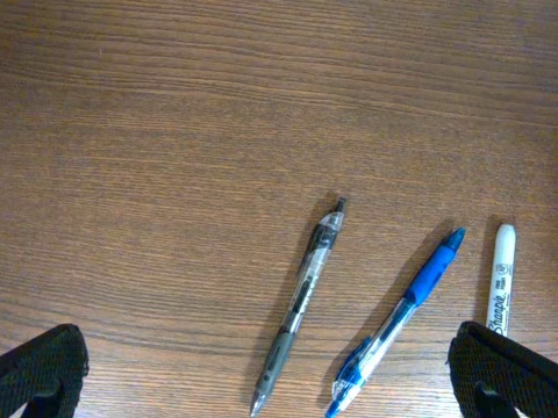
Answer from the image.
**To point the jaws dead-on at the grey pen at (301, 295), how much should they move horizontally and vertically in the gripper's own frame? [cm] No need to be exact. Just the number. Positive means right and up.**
2, -8

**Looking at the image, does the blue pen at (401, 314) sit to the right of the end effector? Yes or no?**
yes

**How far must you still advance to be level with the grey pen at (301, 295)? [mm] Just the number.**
113

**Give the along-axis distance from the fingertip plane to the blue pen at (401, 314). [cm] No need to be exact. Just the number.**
11

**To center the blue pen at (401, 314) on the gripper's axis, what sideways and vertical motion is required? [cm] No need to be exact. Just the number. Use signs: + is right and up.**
8, -9

